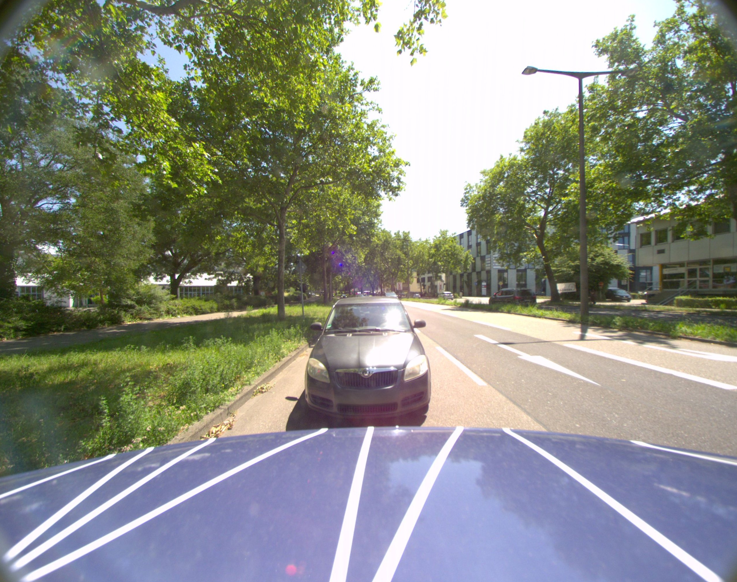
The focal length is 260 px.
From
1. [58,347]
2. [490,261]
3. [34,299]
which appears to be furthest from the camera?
[490,261]

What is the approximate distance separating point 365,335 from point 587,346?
6.71 meters

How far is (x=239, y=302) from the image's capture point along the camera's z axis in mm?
24955

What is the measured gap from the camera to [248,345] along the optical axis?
7.66 metres

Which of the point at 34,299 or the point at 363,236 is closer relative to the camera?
the point at 34,299

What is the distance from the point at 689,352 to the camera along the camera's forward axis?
6466mm

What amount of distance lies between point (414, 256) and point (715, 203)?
1690 inches

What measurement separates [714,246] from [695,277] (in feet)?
10.7

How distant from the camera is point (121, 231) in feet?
41.5

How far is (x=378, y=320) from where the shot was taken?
5.01 metres

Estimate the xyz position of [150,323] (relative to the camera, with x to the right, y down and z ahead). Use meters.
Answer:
(-11.89, 1.77, 14.53)

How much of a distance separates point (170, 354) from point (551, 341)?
427 inches

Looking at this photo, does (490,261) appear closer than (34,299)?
No

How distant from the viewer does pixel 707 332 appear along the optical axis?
7.16 meters

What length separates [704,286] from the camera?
24382mm

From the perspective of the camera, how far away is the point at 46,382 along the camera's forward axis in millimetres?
4744

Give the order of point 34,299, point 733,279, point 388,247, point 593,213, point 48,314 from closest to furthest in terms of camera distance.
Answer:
point 48,314 < point 34,299 < point 593,213 < point 733,279 < point 388,247

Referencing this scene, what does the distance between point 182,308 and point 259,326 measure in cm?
891

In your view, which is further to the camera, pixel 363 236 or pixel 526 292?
pixel 363 236

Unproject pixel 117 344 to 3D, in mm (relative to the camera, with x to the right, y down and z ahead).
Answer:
(-7594, 1615, 8049)

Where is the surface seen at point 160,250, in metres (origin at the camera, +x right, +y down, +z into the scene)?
(-21.09, -4.12, 27.08)

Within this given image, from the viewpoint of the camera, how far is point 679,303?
2012 centimetres

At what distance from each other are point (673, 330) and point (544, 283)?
60.3 meters
